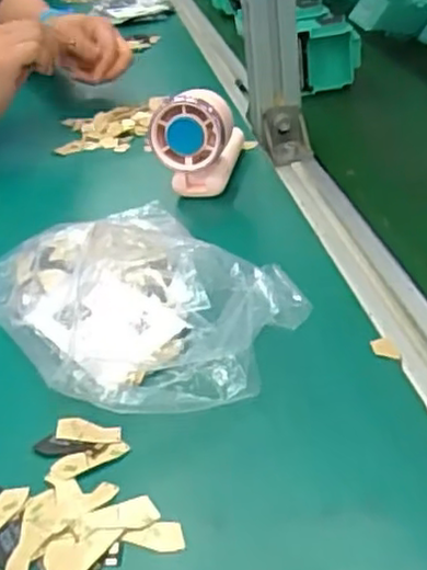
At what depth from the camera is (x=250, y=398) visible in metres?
0.399

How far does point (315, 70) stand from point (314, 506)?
536 mm

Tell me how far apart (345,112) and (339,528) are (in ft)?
1.731

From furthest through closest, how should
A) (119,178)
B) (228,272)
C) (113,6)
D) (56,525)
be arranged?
(113,6) > (119,178) > (228,272) > (56,525)

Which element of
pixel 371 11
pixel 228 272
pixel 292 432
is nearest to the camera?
pixel 292 432

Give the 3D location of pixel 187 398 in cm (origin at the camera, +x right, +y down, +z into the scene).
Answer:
(-1.4, 5.7, 40.7)

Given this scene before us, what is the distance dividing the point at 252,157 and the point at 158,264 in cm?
19.2

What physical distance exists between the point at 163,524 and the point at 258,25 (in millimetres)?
642

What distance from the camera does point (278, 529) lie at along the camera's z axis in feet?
1.123

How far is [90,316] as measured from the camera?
45.6 cm

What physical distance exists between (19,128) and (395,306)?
19.25 inches

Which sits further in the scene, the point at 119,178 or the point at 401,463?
the point at 119,178

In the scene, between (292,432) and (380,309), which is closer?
(292,432)

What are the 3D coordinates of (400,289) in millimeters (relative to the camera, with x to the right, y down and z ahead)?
(117, 1, 476)

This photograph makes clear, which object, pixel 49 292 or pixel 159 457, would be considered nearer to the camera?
pixel 159 457

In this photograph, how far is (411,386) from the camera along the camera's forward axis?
0.403 m

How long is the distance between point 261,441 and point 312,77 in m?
0.502

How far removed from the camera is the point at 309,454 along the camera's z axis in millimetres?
376

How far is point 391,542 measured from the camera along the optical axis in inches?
13.12

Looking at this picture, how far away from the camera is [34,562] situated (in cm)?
33.9

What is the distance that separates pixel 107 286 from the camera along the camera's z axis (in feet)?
1.549

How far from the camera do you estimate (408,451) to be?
37.0 cm

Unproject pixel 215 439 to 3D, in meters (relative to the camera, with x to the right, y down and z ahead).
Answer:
(0.000, 0.073, 0.385)
